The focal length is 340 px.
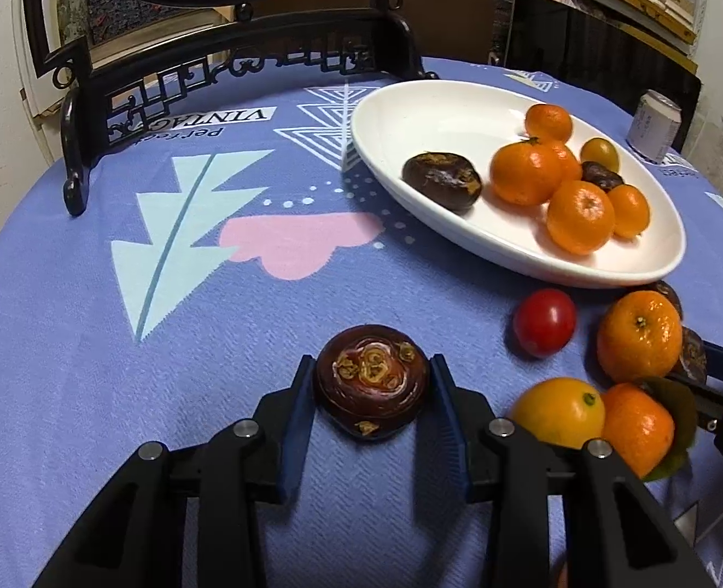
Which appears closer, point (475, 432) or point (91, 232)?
point (475, 432)

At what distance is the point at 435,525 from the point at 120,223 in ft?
0.79

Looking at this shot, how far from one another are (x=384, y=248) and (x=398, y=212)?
0.03 metres

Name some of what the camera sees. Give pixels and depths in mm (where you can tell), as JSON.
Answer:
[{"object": "table", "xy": [79, 359]}, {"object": "dark water chestnut", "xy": [372, 380]}, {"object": "plate", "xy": [435, 113], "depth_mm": 257}]

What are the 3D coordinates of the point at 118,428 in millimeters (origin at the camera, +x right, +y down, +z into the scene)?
(-103, 58, 106)

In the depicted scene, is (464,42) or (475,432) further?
(464,42)

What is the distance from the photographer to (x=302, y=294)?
153mm

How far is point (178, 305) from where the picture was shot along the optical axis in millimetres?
146

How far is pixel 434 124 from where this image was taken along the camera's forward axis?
0.25 m

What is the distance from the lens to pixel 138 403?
0.12 meters

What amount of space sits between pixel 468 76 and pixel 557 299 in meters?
0.41

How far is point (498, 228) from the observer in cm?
17.6

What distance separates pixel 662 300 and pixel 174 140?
0.36m

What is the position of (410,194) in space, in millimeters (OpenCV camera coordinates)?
(21, -44, 142)

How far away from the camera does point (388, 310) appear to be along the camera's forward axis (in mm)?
150

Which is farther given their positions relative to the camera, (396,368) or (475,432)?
(396,368)

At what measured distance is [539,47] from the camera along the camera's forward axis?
5.578ft

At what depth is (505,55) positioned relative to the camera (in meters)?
0.78
